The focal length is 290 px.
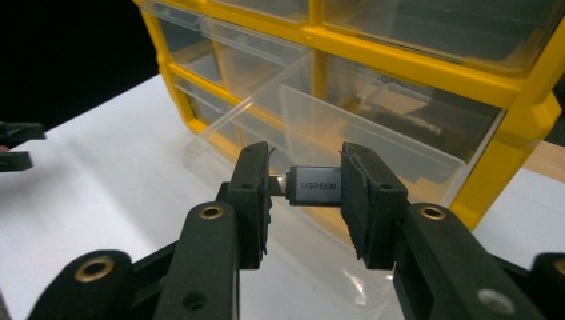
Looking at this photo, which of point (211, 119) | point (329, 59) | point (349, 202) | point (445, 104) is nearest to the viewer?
point (349, 202)

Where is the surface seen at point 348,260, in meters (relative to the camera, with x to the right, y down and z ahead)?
(0.069, 0.105, 0.300)

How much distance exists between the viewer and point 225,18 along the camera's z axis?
22.2cm

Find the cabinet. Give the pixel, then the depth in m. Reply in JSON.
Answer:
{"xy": [520, 126], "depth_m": 0.128}

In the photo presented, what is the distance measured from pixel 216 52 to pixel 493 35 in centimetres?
22.3

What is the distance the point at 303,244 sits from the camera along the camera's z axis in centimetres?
31.7

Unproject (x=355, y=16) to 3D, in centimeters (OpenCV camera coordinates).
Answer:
(4.2, -8.2, 16.5)

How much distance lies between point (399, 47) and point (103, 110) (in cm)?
55.1

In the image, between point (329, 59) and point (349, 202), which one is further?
point (329, 59)

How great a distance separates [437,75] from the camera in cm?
14.6

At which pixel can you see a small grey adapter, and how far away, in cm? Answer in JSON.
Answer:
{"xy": [315, 187], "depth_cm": 9.0}

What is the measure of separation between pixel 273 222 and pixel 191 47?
220mm

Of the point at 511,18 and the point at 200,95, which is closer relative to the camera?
the point at 511,18

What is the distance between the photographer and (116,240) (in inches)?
13.43

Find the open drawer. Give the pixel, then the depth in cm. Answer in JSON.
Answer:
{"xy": [320, 134], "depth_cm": 18.5}

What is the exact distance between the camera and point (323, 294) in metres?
0.280

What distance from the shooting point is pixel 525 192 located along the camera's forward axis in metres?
0.334

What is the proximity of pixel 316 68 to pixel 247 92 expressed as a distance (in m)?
0.108

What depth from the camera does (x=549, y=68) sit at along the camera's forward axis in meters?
0.110

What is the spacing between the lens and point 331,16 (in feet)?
0.570
